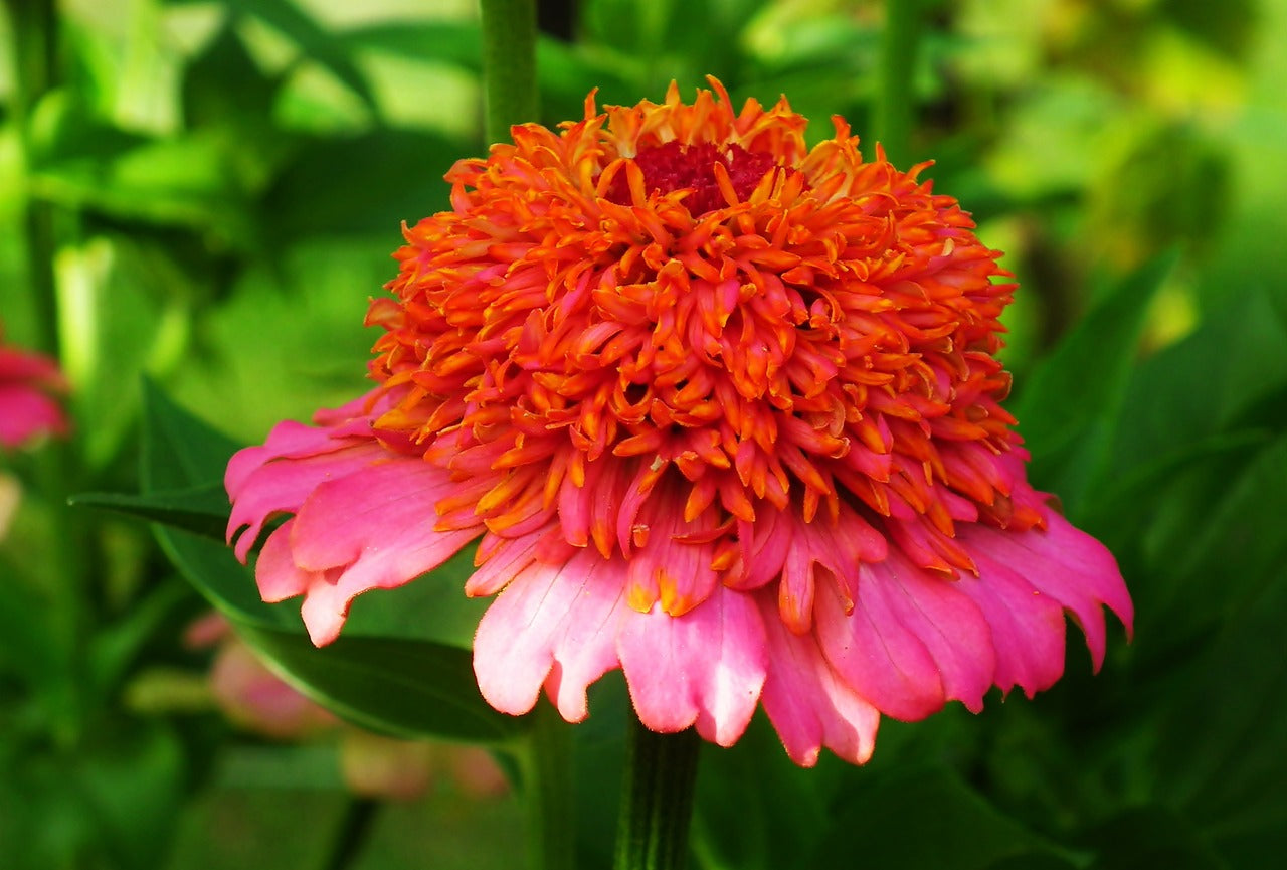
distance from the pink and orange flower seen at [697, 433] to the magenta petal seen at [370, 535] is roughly 2.6 cm
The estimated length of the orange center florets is 4.9 cm.
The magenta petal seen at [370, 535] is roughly 1.0 cm across.
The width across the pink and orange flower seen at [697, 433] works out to 6.3 cm.
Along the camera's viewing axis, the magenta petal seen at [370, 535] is 16.4 cm out.
